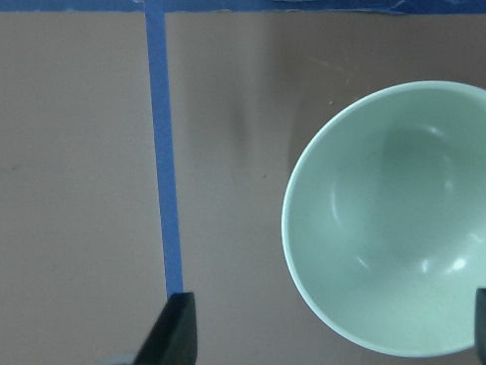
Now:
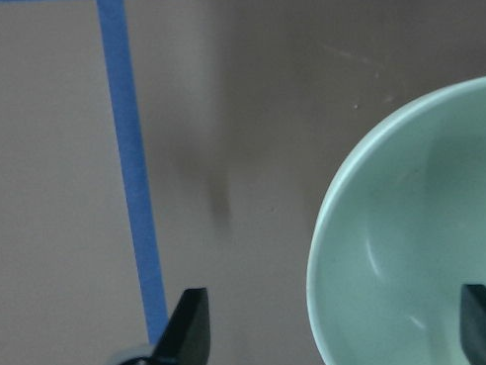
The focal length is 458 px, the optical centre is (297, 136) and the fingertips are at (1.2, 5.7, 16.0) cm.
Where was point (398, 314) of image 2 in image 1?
[356, 263]
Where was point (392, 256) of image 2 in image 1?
[353, 218]
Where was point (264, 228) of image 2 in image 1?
[258, 191]
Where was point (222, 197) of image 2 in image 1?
[228, 165]
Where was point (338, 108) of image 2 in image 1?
[317, 103]
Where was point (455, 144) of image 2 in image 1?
[398, 133]
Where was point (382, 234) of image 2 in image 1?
[346, 200]
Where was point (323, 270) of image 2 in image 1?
[296, 222]
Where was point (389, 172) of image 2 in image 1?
[350, 152]
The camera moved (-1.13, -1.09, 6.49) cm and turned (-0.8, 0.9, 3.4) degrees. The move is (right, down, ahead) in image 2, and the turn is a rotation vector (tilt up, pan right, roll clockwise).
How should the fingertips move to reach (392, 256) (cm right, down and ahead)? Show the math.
Match in image 1: (353, 218)
Lens distortion: small
With the camera's turn undone = (353, 218) rotated by (0.8, -0.9, -3.4) degrees = (350, 208)
Shift in y = 208 - 256 = -48 px
Pixels from centre = 208 - 136 = 72 px
Depth = (focal length * move down - pixels from centre * move ahead) / shift = (458 * (-1.09) - 72 * 6.49) / (-48) = (-499.22 - 467.28) / (-48) = -966.5 / (-48) = 20.1 cm
Right of the camera = (x - centre x) * depth / focal length = (392 - 297) * 20.1 / 458 = 4.2 cm
Down from the camera = (y - centre y) * depth / focal length = (256 - 136) * 20.1 / 458 = 5.3 cm
From the fingertips = (right, down, depth) - fingertips = (4.2, 5.3, 20.1) - (1.2, 5.7, 16.0) = (3.0, -0.4, 4.1) cm
Between the fingers? no
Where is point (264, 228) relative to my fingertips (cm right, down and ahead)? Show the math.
Match in image 1: (258, 191)
Lens distortion: small
With the camera's turn undone = (258, 191) rotated by (0.8, -0.9, -3.4) degrees = (254, 187)
Shift in y = 187 - 228 = -41 px
Pixels from centre = 187 - 136 = 51 px
Depth = (focal length * move down - pixels from centre * move ahead) / shift = (458 * (-1.09) - 51 * 6.49) / (-41) = (-499.22 - 330.99) / (-41) = -830.21 / (-41) = 20.2 cm
Right of the camera = (x - centre x) * depth / focal length = (264 - 297) * 20.2 / 458 = -1.5 cm
Down from the camera = (y - centre y) * depth / focal length = (228 - 136) * 20.2 / 458 = 4.1 cm
From the fingertips = (right, down, depth) - fingertips = (-1.5, 4.1, 20.2) - (1.2, 5.7, 16.0) = (-2.7, -1.6, 4.2) cm
Between the fingers? no
